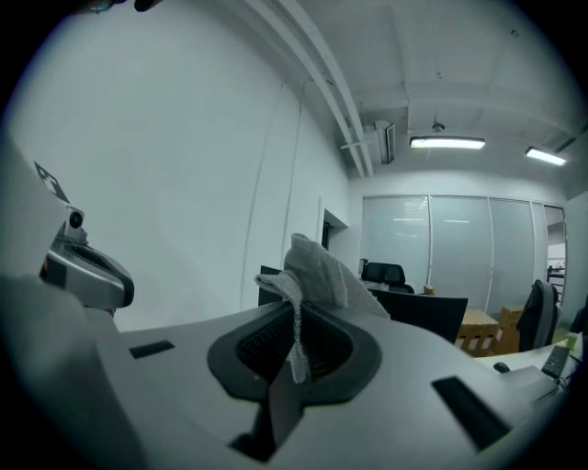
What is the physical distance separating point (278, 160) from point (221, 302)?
100.4cm

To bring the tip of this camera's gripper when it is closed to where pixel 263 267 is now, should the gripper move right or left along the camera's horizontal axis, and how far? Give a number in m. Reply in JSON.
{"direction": "left", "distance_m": 0.114}

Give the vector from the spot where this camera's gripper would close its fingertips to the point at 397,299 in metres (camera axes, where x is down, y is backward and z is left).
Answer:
(0.101, -0.158, -0.240)

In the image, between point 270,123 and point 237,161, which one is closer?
point 237,161

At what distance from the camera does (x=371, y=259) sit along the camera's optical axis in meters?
2.271

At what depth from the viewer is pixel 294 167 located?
1.129 meters

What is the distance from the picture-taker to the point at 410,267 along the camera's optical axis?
1882 mm

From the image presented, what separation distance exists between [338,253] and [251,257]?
2.095 meters

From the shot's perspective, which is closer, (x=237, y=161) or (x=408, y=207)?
(x=237, y=161)

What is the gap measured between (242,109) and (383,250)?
102.86 inches

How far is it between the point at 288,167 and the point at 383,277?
3.993 ft

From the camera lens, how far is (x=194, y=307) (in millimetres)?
526

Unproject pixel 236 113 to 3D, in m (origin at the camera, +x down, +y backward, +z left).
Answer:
(-0.717, -0.644, 0.359)

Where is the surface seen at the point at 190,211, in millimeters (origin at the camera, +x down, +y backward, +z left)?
(-94, -521, 463)

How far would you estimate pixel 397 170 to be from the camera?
2179mm

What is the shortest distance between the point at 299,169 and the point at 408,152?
8.281 ft

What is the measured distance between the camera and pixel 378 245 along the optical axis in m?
2.236

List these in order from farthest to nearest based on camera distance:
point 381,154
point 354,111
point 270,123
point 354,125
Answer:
point 381,154, point 354,125, point 354,111, point 270,123

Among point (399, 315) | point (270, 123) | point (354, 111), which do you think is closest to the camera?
point (399, 315)

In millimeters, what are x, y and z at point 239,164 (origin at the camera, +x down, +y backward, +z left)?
(-385, -708, 322)

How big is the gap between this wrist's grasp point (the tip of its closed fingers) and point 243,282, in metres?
0.761

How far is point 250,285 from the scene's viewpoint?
802 mm

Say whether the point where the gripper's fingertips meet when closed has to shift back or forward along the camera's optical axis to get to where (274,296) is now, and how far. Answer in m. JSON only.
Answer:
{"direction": "forward", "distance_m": 0.343}

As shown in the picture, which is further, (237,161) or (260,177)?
(260,177)

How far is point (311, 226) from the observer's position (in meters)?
1.386

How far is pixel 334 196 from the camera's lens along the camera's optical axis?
6.337ft

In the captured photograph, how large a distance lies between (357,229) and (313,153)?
1628mm
